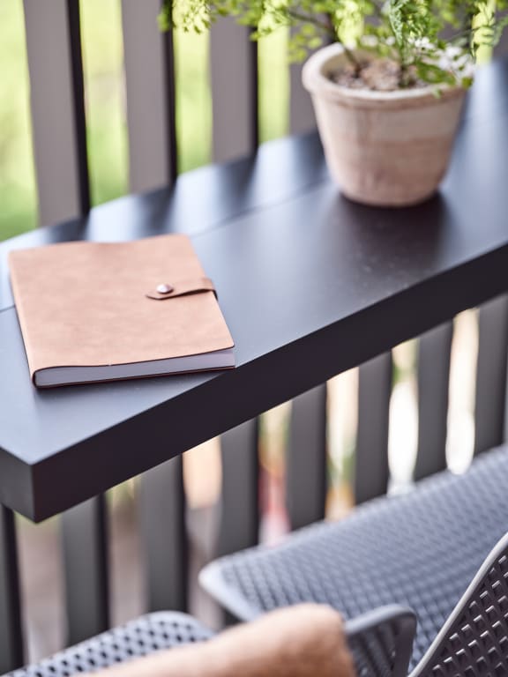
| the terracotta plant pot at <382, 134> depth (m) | 1.5 |
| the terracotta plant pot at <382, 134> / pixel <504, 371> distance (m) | 0.6 |
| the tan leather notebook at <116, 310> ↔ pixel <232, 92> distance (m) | 0.4 |
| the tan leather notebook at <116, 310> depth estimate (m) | 1.3 |
